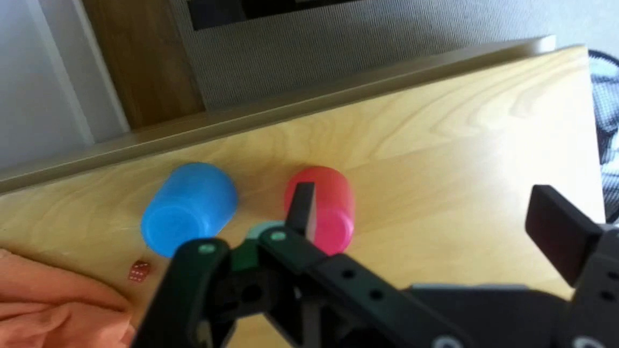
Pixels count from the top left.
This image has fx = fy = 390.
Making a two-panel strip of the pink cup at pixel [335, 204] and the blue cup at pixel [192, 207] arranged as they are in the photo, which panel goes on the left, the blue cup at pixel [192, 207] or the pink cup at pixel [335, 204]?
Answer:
the blue cup
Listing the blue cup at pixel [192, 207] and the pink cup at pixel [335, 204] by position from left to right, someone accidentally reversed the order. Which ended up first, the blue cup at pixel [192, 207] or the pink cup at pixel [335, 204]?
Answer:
the pink cup
